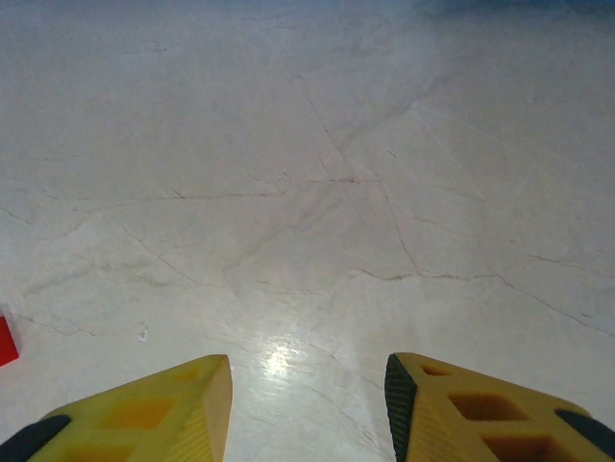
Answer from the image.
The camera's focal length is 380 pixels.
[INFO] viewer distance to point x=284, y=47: 18.7 centimeters
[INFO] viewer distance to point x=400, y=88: 17.7 centimeters
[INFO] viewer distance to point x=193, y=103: 20.4 centimeters
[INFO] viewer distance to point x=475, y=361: 18.7 centimeters
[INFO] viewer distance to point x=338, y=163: 18.9 centimeters
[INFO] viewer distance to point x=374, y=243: 19.1 centimeters
